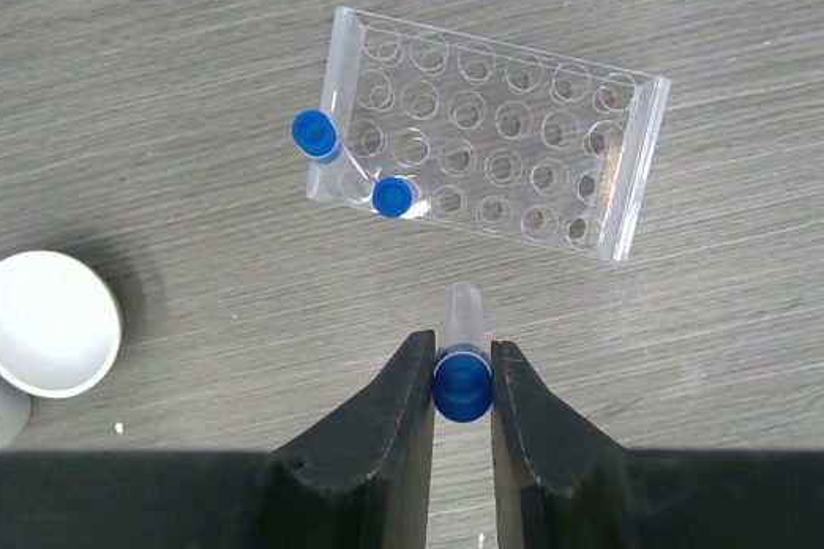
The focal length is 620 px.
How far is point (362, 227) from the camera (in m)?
0.282
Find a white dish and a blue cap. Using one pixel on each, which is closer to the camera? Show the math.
White dish: at (48, 324), depth ≈ 27.7 cm
Blue cap: at (461, 385), depth ≈ 12.4 cm
Depths: 12.4 < 27.7
Closer to the camera: blue cap
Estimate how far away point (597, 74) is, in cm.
27.1
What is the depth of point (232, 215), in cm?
28.1
